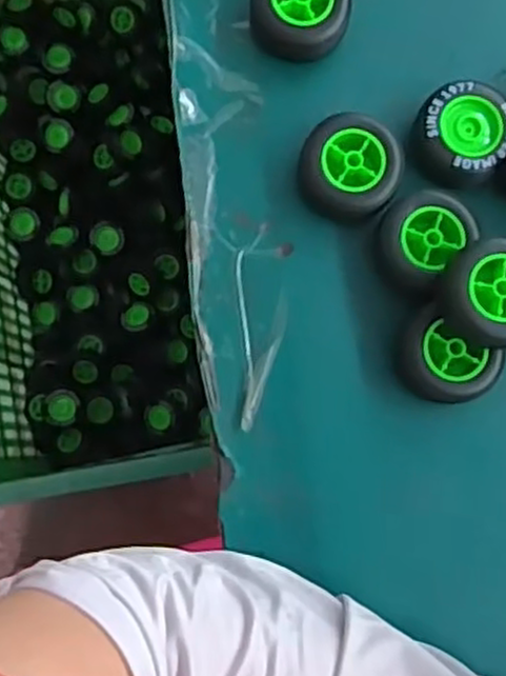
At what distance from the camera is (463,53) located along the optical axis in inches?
16.04

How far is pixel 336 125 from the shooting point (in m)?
0.376

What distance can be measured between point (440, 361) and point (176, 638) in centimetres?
17.1

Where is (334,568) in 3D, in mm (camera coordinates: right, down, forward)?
(39, 110, 374)

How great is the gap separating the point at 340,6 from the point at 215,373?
0.189 m

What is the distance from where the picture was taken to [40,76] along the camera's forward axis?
1.024 m

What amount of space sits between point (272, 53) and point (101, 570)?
26.2 cm

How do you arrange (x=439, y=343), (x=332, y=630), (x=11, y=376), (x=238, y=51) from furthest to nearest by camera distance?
(x=11, y=376) → (x=238, y=51) → (x=439, y=343) → (x=332, y=630)

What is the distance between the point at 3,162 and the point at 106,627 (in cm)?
84.8

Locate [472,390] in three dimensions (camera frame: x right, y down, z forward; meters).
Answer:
(0.103, 0.024, 0.363)

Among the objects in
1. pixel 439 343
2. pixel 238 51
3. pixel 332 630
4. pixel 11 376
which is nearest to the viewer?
pixel 332 630

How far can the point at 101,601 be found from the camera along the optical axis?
287mm

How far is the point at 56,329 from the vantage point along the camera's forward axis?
3.412ft

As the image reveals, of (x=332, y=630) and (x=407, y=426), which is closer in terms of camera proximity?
(x=332, y=630)

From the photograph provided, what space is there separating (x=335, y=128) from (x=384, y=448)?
0.155 metres

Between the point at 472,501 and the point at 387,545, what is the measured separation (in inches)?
1.82

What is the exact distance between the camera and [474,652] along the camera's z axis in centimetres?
36.5

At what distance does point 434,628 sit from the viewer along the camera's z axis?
36.6cm

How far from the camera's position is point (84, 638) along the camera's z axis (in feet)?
0.902

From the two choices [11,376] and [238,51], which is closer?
[238,51]

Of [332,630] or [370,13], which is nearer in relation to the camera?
[332,630]

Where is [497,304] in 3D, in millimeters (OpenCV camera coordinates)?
(108, -15, 343)

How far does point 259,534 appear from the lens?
37.0 centimetres
